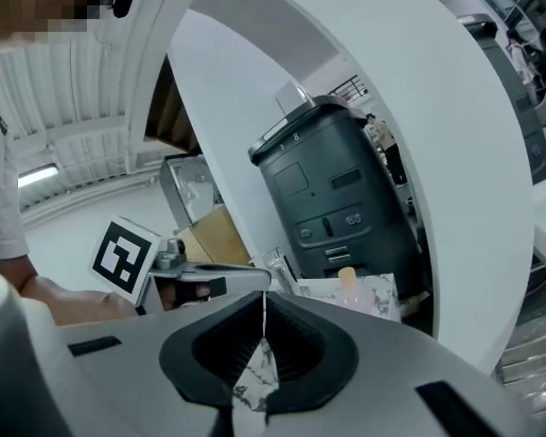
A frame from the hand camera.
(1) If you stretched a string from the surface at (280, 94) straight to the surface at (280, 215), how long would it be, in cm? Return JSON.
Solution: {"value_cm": 158.0}
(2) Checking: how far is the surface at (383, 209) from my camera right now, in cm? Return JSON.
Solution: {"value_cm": 55.2}
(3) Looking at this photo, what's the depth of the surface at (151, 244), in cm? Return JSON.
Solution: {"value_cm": 12.1}
